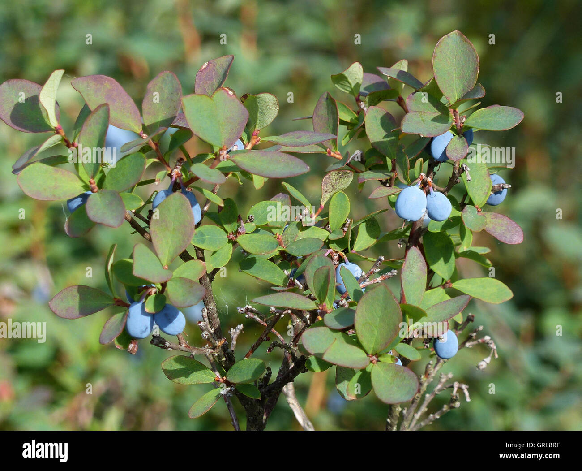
Prompt: Give the depth of the green leaf at (269, 163) relative to the camera. Use centimetres.
Response: 22.7 centimeters

Prompt: So how far away from us is the leaf with red edge at (503, 228) in this picture? Use centimetres.
Response: 24.9 centimeters

Prompt: How far does the ripe blueberry at (139, 321) lie from the point of view of this shot? Use centimetres.
Response: 22.9 centimeters

Prompt: Camera distance of the cluster of blueberries at (148, 319)? Use centimetres.
Response: 23.1 centimeters

Prompt: Measure the straight-line distance from the leaf with red edge at (503, 228) to the ripe blueberry at (139, 321). Use centimetres.
Response: 11.4 centimeters

